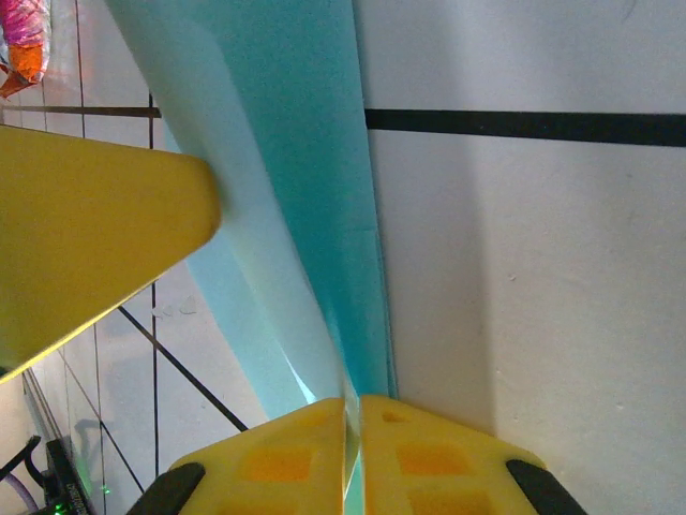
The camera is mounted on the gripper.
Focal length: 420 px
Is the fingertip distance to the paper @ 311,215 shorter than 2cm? no
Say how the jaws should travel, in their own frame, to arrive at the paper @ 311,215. 0.9cm to the left, then 3.9cm up, then 2.3cm forward
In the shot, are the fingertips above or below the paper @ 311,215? below
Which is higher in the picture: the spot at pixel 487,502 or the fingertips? the fingertips
